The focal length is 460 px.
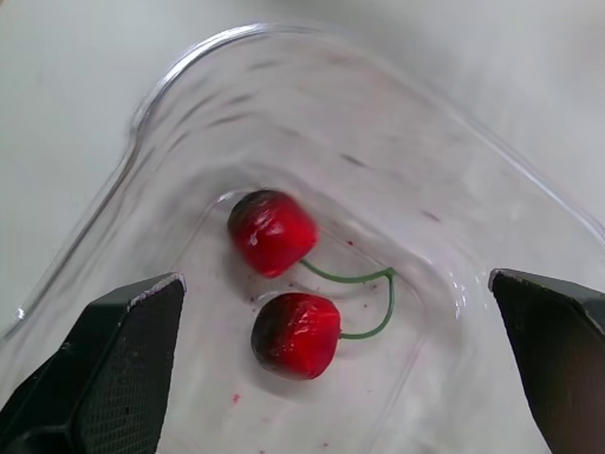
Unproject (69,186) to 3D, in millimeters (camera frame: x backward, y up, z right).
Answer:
(-163, 14, -82)

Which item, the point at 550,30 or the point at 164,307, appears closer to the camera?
the point at 164,307

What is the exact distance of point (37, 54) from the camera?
166 mm

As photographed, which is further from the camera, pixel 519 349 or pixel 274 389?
pixel 274 389

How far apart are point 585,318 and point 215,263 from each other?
125 millimetres

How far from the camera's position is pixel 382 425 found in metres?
0.178

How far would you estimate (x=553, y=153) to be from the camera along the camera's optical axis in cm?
21.4

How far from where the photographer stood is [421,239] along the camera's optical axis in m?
0.191

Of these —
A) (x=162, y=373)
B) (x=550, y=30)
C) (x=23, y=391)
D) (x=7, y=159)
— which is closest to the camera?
(x=23, y=391)

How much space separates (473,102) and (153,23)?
0.136 metres

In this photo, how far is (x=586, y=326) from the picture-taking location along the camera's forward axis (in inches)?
2.73

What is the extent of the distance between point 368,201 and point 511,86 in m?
0.090

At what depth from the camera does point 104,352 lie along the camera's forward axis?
0.206 ft

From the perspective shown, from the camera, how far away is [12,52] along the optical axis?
0.165 meters

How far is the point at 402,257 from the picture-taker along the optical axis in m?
0.190

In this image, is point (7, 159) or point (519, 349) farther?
point (7, 159)

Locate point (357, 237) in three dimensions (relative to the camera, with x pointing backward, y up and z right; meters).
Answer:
(-0.186, -0.004, 0.022)

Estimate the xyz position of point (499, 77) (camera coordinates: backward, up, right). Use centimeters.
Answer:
(-21.2, 6.7, 8.9)

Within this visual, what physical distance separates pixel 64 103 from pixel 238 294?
0.092 metres

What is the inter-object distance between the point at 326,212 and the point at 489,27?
0.384 ft

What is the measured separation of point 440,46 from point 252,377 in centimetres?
16.0

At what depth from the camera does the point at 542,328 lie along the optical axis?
0.267ft

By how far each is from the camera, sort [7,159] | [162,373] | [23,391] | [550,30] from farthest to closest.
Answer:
[550,30] > [7,159] > [162,373] > [23,391]
